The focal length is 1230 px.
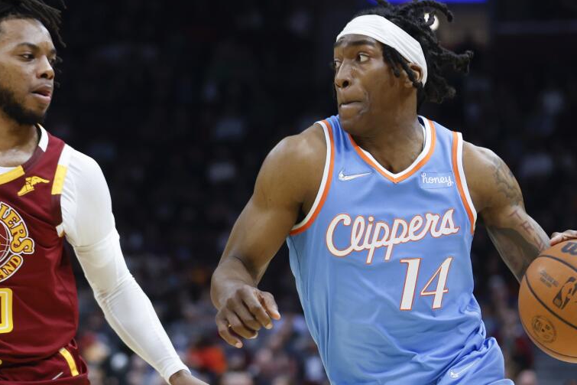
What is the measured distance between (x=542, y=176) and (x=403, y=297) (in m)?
15.5

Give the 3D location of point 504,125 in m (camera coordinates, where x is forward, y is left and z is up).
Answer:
(20.32, -3.51, 1.09)

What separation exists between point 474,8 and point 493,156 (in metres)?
16.2

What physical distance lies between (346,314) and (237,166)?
636 inches

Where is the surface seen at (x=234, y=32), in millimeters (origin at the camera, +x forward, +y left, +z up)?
(21692, 955, 2803)

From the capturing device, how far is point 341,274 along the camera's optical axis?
4.06 metres

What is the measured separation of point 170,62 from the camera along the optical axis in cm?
2158

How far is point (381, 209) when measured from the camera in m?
4.09

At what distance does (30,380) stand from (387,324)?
119 cm

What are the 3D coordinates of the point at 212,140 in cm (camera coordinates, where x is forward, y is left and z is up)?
(2073, 129, 88)

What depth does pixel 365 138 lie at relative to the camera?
426cm

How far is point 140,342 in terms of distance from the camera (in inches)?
169

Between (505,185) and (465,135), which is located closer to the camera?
(505,185)

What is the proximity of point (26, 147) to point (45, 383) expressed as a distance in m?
0.81

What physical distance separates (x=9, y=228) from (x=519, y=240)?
1.75 metres

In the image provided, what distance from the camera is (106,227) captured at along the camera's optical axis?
4.24 m

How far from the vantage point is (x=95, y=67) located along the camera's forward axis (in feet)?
70.2

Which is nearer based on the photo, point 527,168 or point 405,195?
point 405,195

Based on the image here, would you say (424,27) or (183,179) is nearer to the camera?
(424,27)

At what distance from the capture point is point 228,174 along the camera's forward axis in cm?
1981

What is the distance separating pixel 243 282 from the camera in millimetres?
3947
